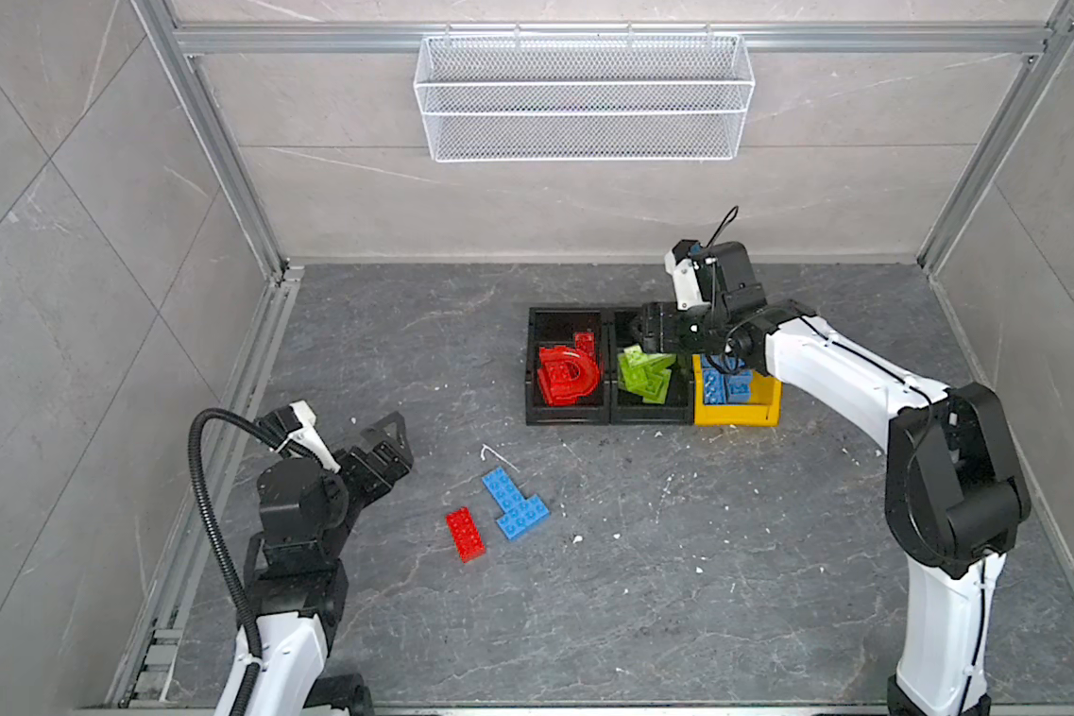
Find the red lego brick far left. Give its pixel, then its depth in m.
(467, 537), 0.894 m
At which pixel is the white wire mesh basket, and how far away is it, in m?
(662, 104), 0.903 m
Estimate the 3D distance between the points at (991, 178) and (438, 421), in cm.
95.3
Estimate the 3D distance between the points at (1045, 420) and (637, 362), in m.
0.592
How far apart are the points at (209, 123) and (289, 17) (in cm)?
21.0
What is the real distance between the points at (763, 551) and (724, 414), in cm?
19.4
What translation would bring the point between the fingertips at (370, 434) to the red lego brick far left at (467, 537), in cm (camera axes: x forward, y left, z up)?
4.7, -11.1, -14.2
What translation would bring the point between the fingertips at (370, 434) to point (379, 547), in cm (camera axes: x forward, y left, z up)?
5.8, 0.6, -15.8
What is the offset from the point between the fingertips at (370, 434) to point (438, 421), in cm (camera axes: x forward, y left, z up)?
17.8, -4.9, -1.1
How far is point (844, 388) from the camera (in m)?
0.617
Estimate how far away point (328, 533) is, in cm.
68.3
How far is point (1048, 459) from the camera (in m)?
0.993
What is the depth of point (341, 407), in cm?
104.2
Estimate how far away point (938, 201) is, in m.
1.181
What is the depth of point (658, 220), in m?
1.209
